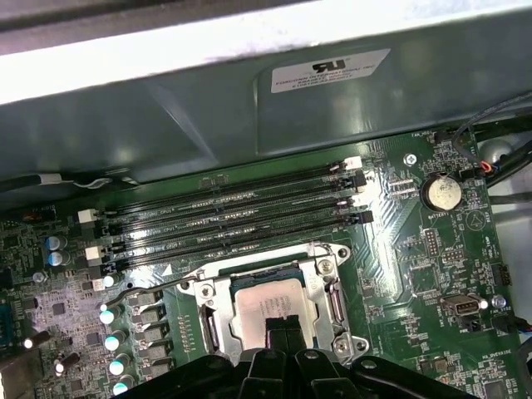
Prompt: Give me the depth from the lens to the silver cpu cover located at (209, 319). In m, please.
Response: about 0.189 meters

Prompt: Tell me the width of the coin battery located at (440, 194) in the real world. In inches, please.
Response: about 0.9 inches

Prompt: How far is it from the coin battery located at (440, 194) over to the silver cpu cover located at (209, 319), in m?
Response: about 0.154 meters

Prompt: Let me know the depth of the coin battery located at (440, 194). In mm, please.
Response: about 193 millimeters

